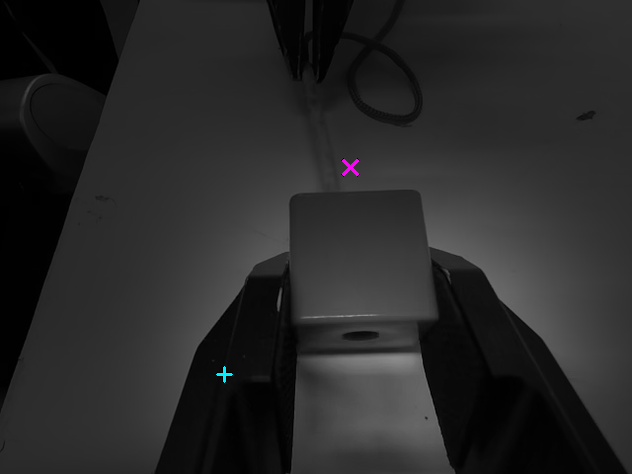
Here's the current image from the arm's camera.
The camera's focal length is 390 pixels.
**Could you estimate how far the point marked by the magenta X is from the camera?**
Approximately 12.3 cm.

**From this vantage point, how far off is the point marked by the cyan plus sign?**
Approximately 6.1 cm.

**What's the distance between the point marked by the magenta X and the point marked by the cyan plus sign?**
Approximately 8.0 cm.

